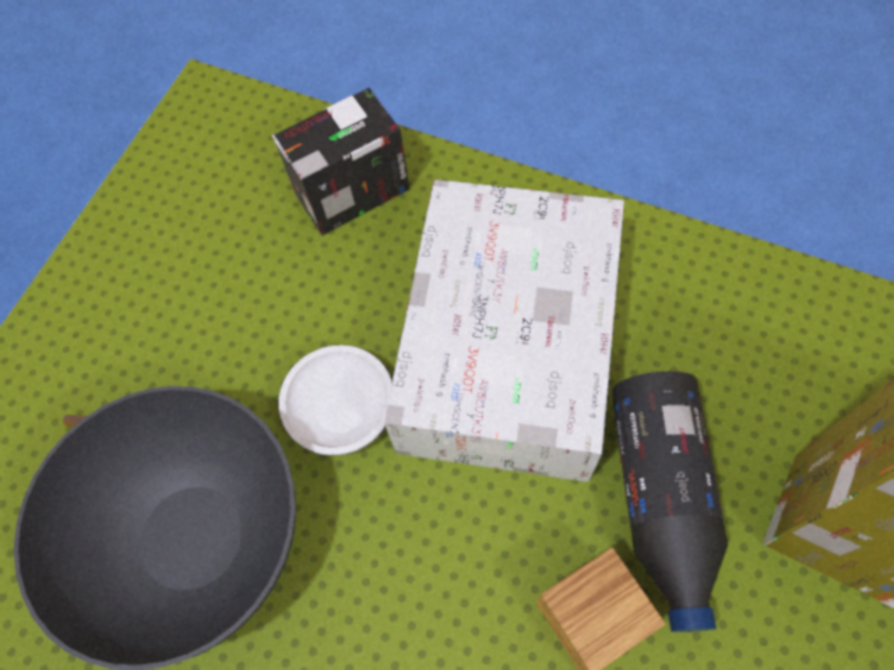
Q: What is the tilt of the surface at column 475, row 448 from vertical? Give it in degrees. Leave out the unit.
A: 0
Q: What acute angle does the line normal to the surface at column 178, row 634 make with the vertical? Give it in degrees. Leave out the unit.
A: 50
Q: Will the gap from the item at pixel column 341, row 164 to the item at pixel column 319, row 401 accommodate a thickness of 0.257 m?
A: Nope
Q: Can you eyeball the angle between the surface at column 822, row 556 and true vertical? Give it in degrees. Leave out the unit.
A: 0
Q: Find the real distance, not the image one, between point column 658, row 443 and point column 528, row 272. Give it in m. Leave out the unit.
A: 0.154
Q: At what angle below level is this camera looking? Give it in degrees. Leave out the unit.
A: 65
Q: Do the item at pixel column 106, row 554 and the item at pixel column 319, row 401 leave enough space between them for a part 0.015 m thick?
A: Yep
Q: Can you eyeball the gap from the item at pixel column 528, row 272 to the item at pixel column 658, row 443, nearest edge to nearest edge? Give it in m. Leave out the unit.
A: 0.008
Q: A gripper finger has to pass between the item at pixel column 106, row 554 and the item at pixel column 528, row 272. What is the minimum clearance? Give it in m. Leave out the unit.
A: 0.071
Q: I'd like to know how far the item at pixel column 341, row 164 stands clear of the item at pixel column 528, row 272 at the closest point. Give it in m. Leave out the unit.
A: 0.052
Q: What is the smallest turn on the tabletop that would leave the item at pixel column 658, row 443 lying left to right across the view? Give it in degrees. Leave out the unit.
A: 87
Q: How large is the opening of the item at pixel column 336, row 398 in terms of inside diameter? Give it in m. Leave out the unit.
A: 0.080
